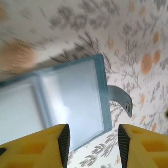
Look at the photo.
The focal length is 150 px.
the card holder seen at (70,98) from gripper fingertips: 8.0 centimetres
